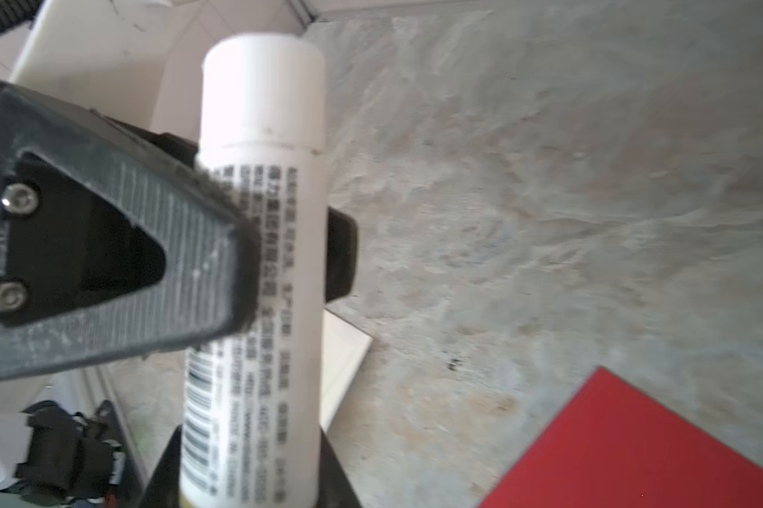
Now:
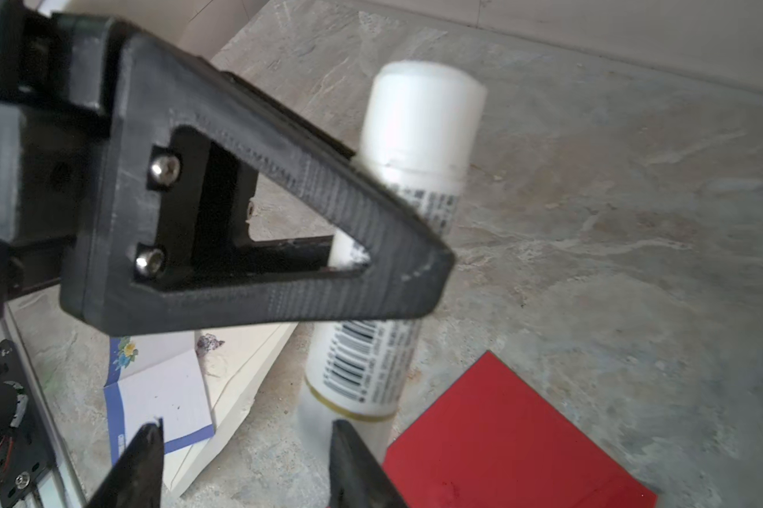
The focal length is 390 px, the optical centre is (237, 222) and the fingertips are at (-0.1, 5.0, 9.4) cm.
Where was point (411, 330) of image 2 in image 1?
[264, 367]
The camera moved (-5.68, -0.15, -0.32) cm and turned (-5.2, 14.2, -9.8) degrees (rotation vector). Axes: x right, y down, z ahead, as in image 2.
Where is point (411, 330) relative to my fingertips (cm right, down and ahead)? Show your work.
In image 1: (264, 367)
Lens distortion: small
Corrected for the turn = (264, 367) rotated by (5.2, -14.2, 9.8) degrees = (145, 325)
Parallax in x = 145 − 411 = -266 px
Pixels from centre = 145 − 237 = -92 px
Depth = (focal length × move right − pixels from centre × move ahead) ÷ parallax = (390 × (-5.68) − (-92) × (-0.32)) ÷ (-266) = (-2215.2 − 29.44) ÷ (-266) = -2244.64 ÷ (-266) = 8.4 cm
Right of the camera = (x − centre x) × depth ÷ focal length = (411 − 237) × 8.4 ÷ 390 = 3.7 cm
Down from the camera = (y − centre y) × depth ÷ focal length = (330 − 222) × 8.4 ÷ 390 = 2.3 cm
From the fingertips = (right, down, depth) − fingertips = (3.7, 2.3, 8.4) − (-0.1, 5.0, 9.4) = (3.8, -2.7, -1.0) cm
Between the fingers? no
